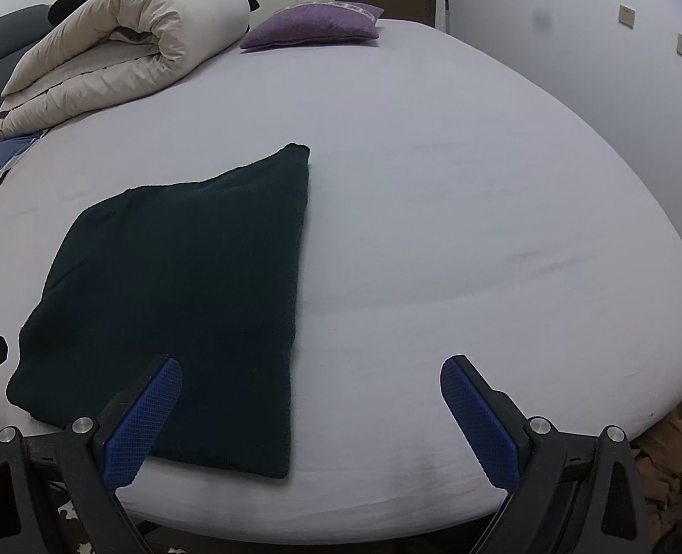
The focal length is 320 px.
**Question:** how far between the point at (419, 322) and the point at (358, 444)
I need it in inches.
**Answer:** 3.9 inches

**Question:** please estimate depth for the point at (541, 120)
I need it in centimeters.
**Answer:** 47.1 centimeters

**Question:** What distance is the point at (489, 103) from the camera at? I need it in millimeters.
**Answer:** 502 millimeters

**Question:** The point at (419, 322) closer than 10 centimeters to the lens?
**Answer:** No

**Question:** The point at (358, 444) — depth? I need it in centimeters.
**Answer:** 17.4 centimeters

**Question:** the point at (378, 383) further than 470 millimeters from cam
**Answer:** No

